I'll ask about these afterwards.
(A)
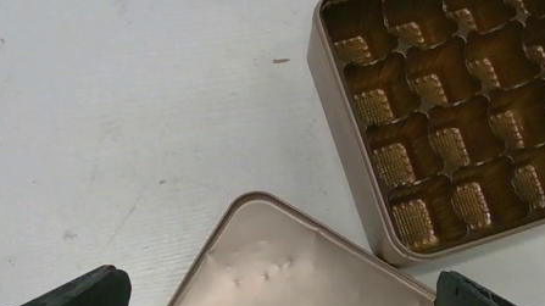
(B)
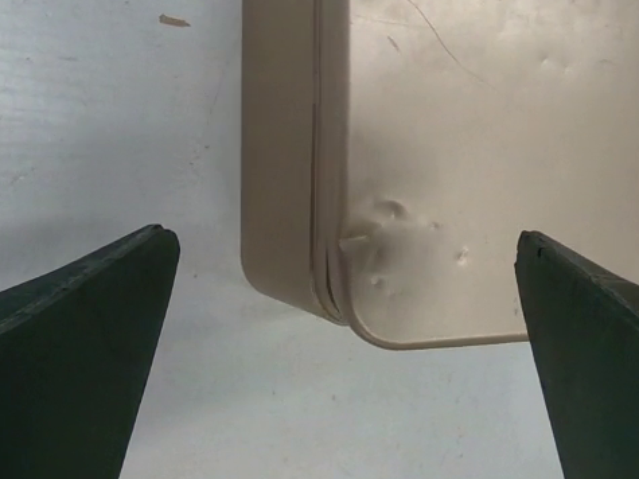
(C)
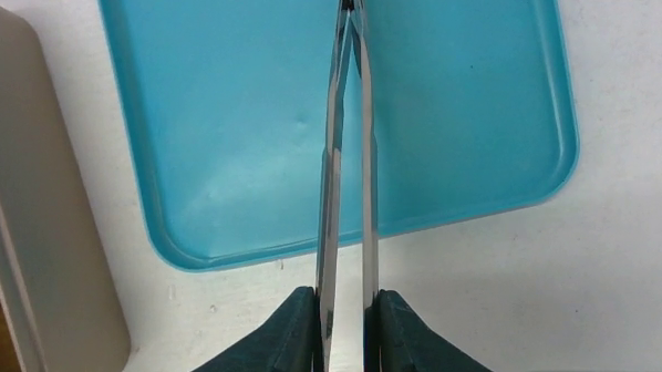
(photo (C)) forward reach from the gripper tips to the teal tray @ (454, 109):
9.1cm.
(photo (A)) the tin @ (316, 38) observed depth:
35.3cm.
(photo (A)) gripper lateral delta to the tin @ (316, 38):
Right: 1.5cm.
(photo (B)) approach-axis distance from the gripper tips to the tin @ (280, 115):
7.1cm.
